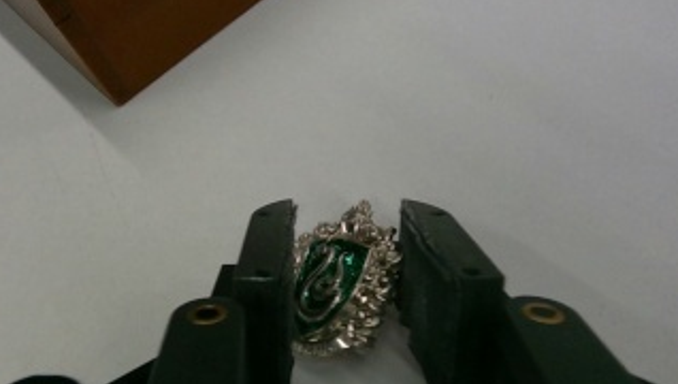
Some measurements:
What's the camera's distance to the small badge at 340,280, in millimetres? The small badge at 340,280 sits about 88 mm away.
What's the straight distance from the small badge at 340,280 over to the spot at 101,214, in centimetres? Best guess: 8.5 cm.
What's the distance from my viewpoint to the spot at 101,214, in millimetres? Somewhere near 133 mm.
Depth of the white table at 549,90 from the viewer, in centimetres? Roughly 14.1 cm.
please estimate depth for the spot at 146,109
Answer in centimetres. Roughly 15.3 cm from the viewpoint.
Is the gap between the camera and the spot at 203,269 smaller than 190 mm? Yes
